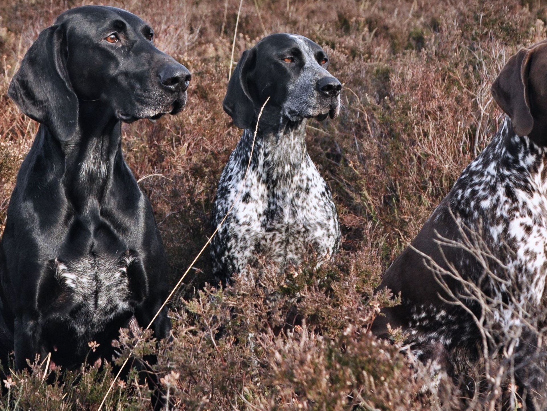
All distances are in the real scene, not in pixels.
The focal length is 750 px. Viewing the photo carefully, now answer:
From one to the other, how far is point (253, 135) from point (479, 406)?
2200 millimetres

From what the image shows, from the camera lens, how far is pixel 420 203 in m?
4.31

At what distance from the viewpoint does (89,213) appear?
2906 millimetres

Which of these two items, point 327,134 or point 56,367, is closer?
point 56,367

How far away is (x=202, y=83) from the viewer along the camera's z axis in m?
5.71

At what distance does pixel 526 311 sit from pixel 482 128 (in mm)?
2198

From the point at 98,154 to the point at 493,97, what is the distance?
1670 mm

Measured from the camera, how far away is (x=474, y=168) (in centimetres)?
321

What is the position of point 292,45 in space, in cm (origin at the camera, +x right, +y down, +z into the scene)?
(10, -83, 390)

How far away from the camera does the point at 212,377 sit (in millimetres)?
2433

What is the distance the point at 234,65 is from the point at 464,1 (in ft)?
9.70

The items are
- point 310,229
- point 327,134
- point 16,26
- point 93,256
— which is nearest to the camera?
point 93,256

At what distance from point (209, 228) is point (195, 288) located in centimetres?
34

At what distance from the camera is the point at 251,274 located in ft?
9.10

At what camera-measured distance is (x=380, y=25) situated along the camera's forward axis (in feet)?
26.2

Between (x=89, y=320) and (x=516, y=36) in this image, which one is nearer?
(x=89, y=320)

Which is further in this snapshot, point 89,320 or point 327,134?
point 327,134

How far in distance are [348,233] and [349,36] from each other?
10.0 ft

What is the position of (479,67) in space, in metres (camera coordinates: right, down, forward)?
(1.54, -1.03, 5.59)

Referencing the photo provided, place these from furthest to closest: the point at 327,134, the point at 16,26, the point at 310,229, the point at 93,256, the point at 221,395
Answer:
the point at 16,26 > the point at 327,134 > the point at 310,229 > the point at 93,256 > the point at 221,395

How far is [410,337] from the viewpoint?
10.4 feet

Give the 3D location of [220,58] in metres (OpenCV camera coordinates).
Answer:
(-0.49, -1.35, 6.88)

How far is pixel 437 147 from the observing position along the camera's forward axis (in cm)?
453
